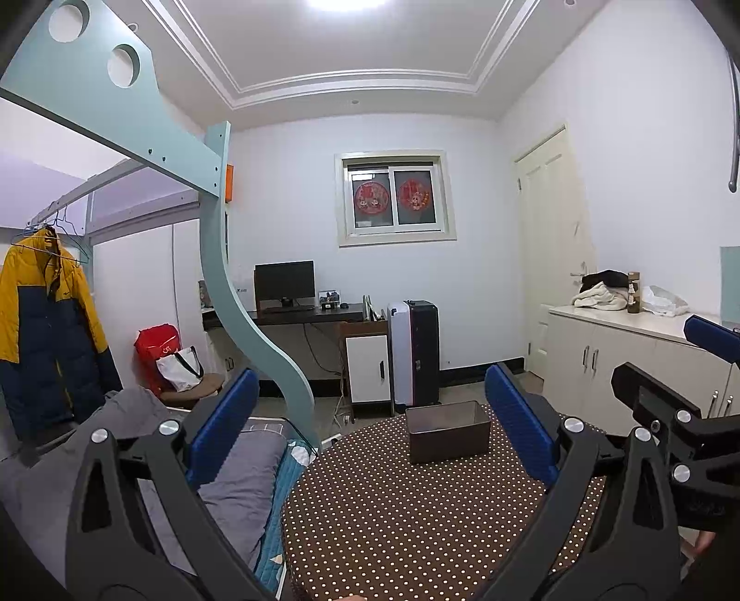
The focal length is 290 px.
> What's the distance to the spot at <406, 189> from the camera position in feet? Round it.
8 ft
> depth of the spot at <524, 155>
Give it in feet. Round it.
7 ft
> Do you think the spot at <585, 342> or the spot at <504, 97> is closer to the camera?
the spot at <585, 342>
